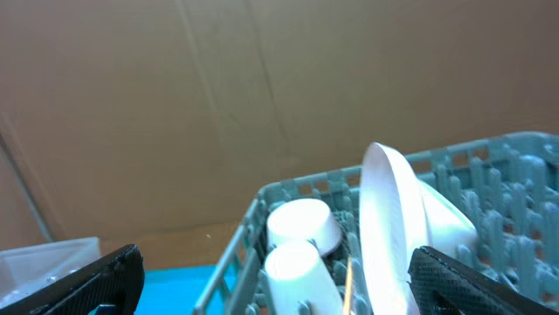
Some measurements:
What is the depth value of point (x=395, y=103)? Answer in a sentence.
Point (x=395, y=103) appears at a camera distance of 0.550 m.
distance from camera to the plate located at (x=389, y=228)? Answer in a sentence.
In this image, the depth of the plate located at (x=389, y=228) is roughly 0.319 m.
Distance, the plate located at (x=389, y=228) to point (x=395, y=103)? Answer in a sentence.
From the plate located at (x=389, y=228) to point (x=395, y=103) it is 0.313 m.
Let me know how far beyond point (x=418, y=207) point (x=192, y=26) sits along the viewing direction. Answer in a sentence.
Point (x=192, y=26) sits deeper in the scene than point (x=418, y=207), by 0.393 m.
